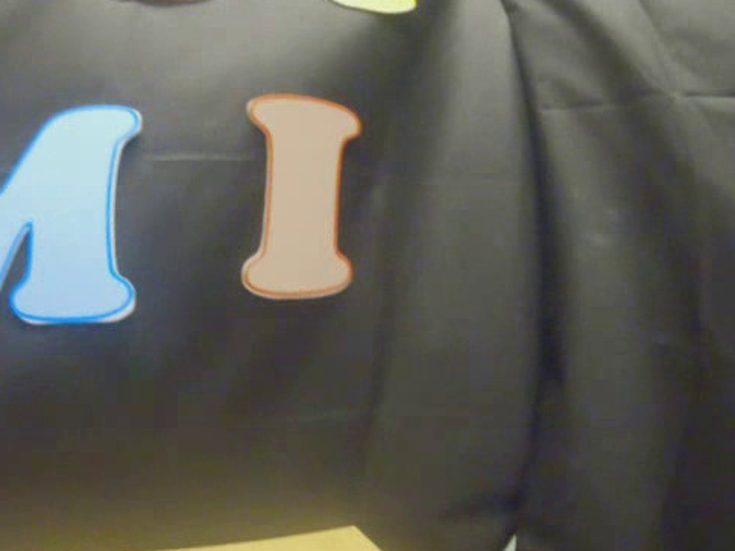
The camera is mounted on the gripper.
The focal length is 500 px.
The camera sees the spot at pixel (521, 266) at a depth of 74.2cm.
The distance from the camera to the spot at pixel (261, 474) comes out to 64.2cm.
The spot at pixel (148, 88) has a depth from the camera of 59.1cm.
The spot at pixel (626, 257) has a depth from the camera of 61.1cm.
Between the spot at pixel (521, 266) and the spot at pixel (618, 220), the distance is 18.2cm.
